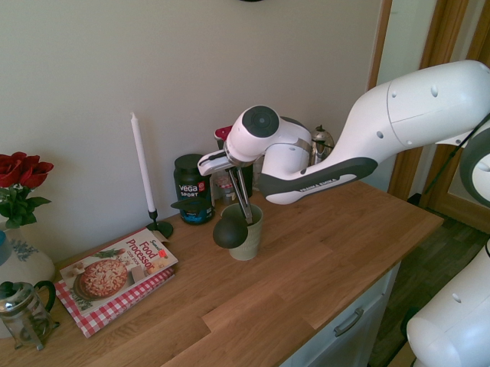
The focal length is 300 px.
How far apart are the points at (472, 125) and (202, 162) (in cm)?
51.0
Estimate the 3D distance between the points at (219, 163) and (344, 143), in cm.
32.4
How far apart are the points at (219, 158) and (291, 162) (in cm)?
19.6
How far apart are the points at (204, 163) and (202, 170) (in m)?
0.03
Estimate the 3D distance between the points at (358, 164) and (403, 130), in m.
0.08
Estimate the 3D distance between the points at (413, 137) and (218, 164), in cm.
42.5
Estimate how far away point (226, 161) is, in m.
0.74
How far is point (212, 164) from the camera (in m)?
0.72
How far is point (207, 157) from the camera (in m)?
0.71
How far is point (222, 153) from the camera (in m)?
0.72
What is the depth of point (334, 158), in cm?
51.3
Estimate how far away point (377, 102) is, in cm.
45.1
